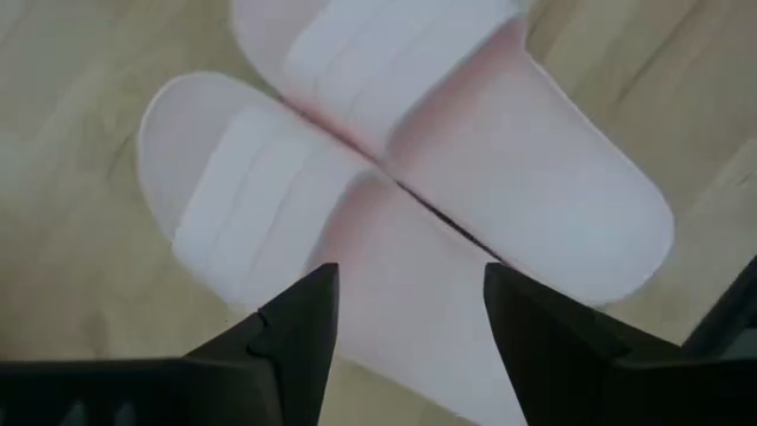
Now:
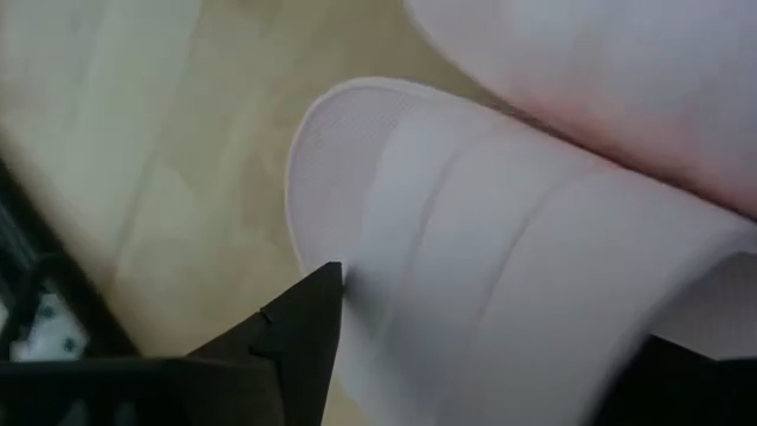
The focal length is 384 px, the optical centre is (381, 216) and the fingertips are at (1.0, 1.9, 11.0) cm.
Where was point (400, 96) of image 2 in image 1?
[224, 89]
